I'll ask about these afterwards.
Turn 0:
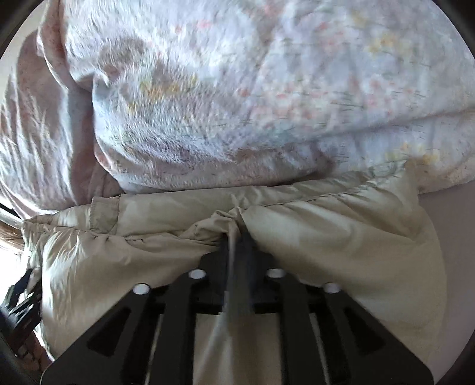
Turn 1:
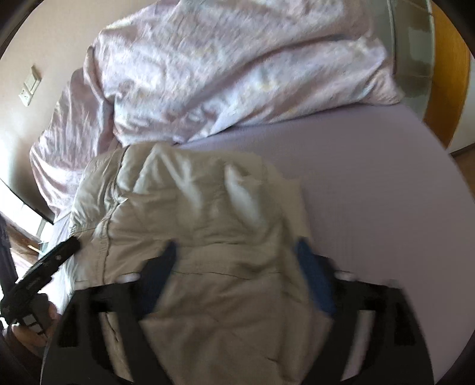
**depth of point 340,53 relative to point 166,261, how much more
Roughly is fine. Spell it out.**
One hundred thirteen millimetres.

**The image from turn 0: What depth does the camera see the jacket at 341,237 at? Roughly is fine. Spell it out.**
Ninety-six millimetres.

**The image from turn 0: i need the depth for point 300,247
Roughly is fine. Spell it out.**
Ninety-nine millimetres.

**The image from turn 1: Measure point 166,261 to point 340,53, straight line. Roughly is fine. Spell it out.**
Three hundred forty-five millimetres.

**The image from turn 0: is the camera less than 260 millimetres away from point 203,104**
Yes.

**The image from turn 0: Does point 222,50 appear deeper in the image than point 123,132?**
No.

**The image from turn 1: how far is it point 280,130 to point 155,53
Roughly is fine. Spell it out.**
Two hundred fifty-two millimetres.

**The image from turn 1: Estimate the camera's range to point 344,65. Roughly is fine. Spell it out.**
Two hundred two millimetres.

